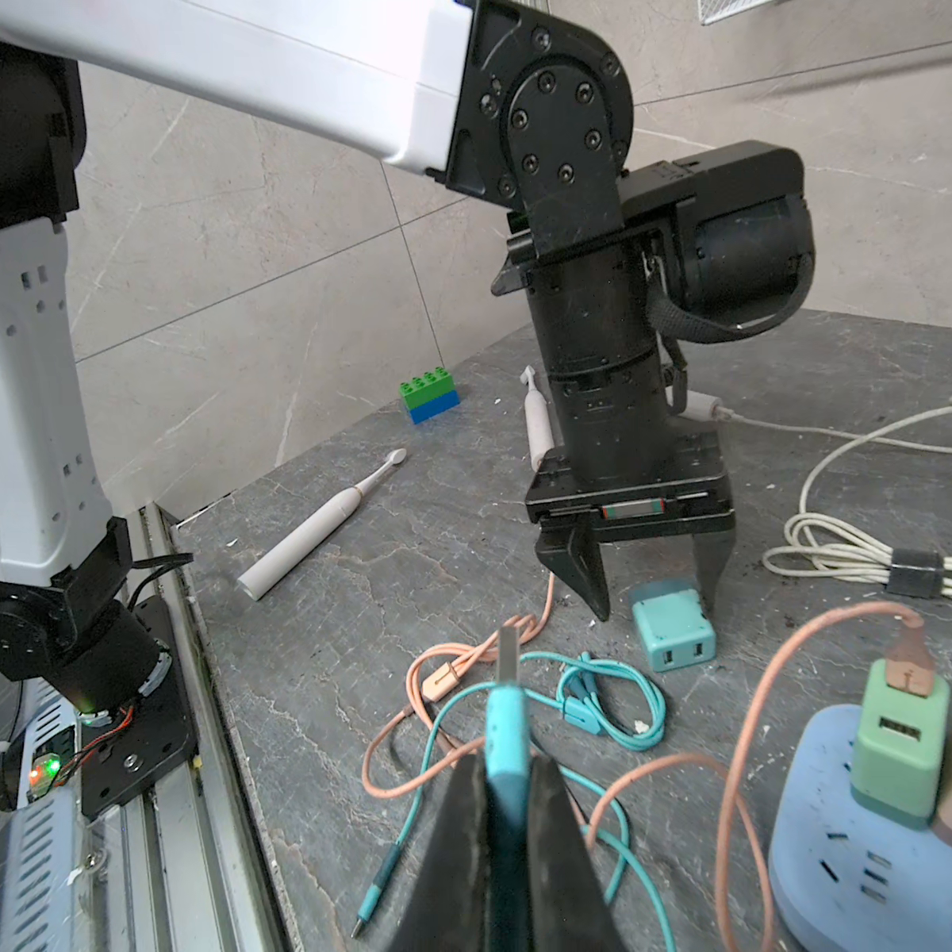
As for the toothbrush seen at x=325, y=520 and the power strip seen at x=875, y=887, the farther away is the toothbrush.
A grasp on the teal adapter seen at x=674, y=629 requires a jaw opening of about 4.0 centimeters.
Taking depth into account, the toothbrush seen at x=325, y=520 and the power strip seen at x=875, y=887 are 45.8 centimeters apart.
